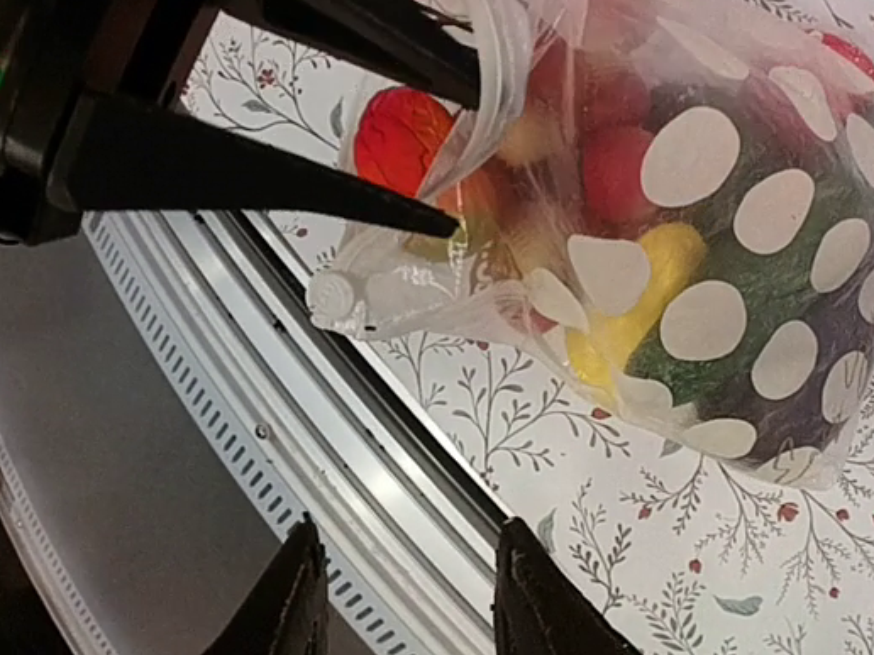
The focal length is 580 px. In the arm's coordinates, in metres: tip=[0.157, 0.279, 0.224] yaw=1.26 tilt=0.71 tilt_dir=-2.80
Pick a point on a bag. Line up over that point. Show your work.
Bag: pixel (674, 180)
Where the gripper would land: (580, 398)
Gap right in the image ~ 0.046 m
Gap up in the image ~ 0.074 m
Image right, in the arm's axes = (cos(yaw), sin(yaw)) = (cos(1.26), sin(1.26)) = (0.306, 0.952)
Image up, in the arm's axes = (-sin(yaw), cos(yaw)) = (-0.952, 0.306)
Move = gap right * image right + gap up * image up = 0.046 * (0.306, 0.952) + 0.074 * (-0.952, 0.306) = (-0.056, 0.066) m
New position = tip + move = (0.157, 0.279) + (-0.056, 0.066) = (0.101, 0.345) m
Distance to move = sqrt((-0.056)**2 + 0.066**2) = 0.087 m
Lined up already (within 0.02 m)? 0.087 >= 0.02, so no
